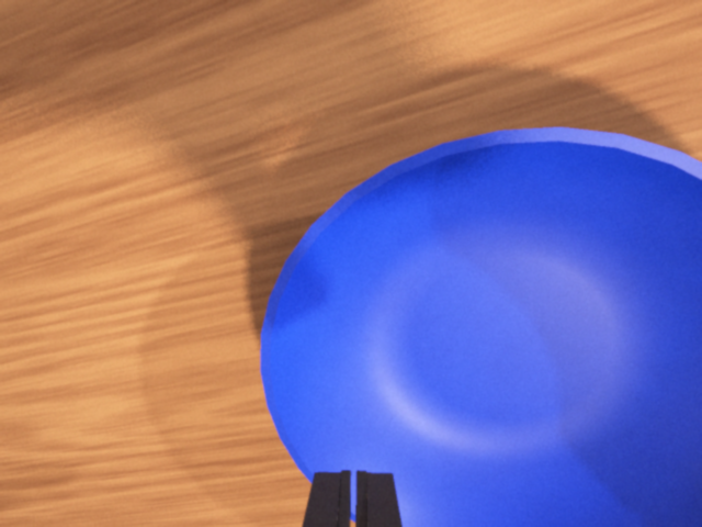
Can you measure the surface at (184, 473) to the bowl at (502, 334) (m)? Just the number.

0.152

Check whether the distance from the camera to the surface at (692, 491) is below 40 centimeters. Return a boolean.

true

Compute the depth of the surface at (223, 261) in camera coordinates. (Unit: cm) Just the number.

18.7

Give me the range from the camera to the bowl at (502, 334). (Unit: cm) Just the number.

17.6

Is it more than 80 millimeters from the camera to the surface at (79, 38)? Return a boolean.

true

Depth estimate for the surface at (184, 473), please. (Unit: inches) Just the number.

9.3

